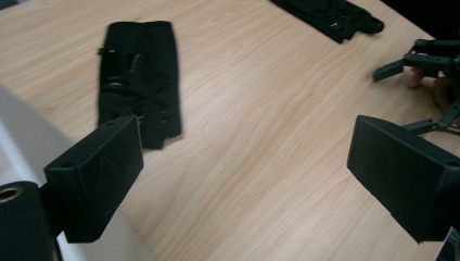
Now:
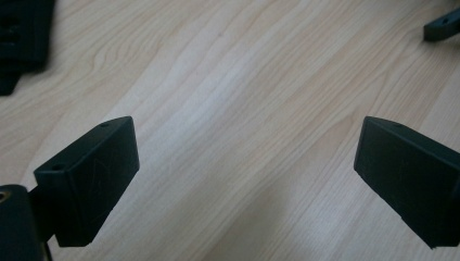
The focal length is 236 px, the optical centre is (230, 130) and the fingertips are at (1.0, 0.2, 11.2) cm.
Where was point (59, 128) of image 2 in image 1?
[190, 173]
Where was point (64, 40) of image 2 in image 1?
[186, 115]
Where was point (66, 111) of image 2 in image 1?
[193, 162]
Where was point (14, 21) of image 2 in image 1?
[165, 105]
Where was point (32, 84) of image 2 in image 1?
[171, 143]
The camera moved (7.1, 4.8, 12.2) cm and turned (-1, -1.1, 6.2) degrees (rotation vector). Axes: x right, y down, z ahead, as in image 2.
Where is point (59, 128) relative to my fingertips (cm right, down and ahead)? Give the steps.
Match in image 1: (190, 173)
Lens distortion: small
Without the rotation = (190, 173) rotated by (1, 1.1, -6.2) degrees = (199, 172)
Disparity in x = 199 - 59 = 140 px
Pixels from centre = 199 - 230 = -31 px
Depth = (focal length * move right - pixels from centre * move ahead) / disparity = (236 * 7.1 - (-31) * 12.2) / 140 = (1675.6 - (-378.2)) / 140 = 2053.8 / 140 = 14.7 cm
Right of the camera: about -10.8 cm
Down from the camera: about -0.1 cm
From the fingertips = (right, down, depth) - fingertips = (-10.8, -0.1, 14.7) - (1.0, 0.2, 11.2) = (-11.8, -0.3, 3.5) cm
Between the fingers? no
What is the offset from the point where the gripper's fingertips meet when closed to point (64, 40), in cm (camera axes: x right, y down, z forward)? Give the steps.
Match in image 1: (186, 115)
Lens distortion: small
Without the rotation = (186, 115) rotated by (1, 1.1, -6.2) degrees = (189, 116)
Disparity in x = 189 - 64 = 125 px
Pixels from centre = 189 - 230 = -41 px
Depth = (focal length * move right - pixels from centre * move ahead) / disparity = (236 * 7.1 - (-41) * 12.2) / 125 = (1675.6 - (-500.2)) / 125 = 2175.8 / 125 = 17.4 cm
Right of the camera = (x - centre x) * depth / focal length = (64 - 230) * 17.4 / 236 = -12.2 cm
Down from the camera = (y - centre y) * depth / focal length = (40 - 130) * 17.4 / 236 = -6.6 cm
From the fingertips = (right, down, depth) - fingertips = (-12.2, -6.6, 17.4) - (1.0, 0.2, 11.2) = (-13.2, -6.8, 6.2) cm
Between the fingers? no
